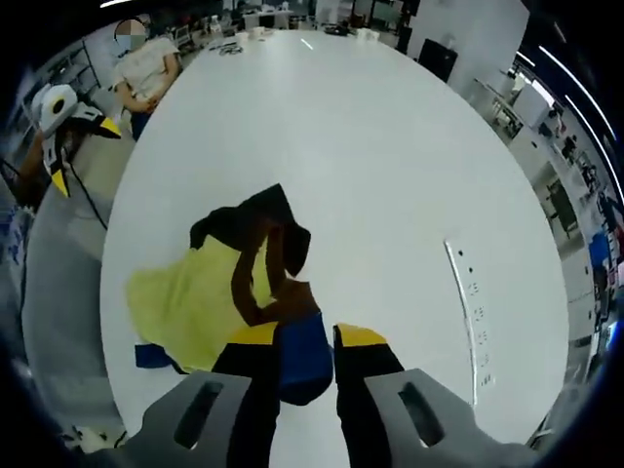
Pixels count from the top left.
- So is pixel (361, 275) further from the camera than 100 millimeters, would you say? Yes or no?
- yes
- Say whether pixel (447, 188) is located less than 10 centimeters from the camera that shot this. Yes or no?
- no
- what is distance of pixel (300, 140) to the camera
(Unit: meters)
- approx. 0.339 meters
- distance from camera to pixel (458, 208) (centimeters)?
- approx. 29.9 centimeters
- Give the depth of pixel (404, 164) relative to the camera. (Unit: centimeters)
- approx. 33.0 centimeters
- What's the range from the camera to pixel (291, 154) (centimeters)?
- approx. 32.3 centimeters
